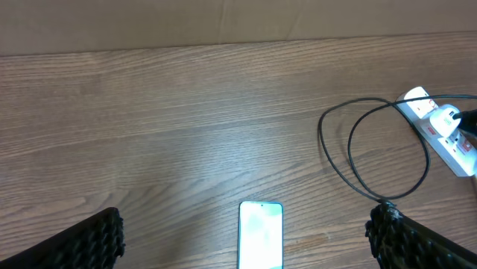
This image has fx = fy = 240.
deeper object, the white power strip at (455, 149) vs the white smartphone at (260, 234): white power strip
